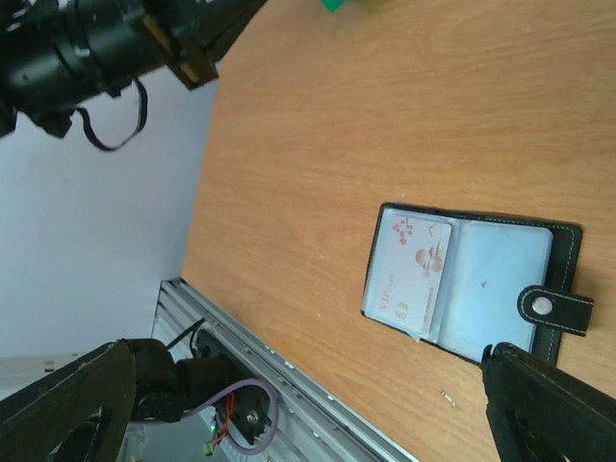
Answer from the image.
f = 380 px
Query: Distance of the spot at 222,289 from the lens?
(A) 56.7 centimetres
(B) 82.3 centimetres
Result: (A)
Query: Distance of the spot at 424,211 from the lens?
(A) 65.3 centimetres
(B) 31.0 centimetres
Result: (B)
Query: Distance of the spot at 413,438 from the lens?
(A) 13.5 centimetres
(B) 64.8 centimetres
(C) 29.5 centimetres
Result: (C)
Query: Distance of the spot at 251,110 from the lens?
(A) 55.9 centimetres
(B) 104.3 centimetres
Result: (A)
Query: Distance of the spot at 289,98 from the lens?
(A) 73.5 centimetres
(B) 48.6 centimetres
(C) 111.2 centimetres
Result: (B)
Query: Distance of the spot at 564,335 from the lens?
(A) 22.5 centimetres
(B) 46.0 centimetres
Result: (A)
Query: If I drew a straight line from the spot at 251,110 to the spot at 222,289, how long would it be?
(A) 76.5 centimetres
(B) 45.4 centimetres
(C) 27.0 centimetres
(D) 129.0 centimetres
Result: (C)
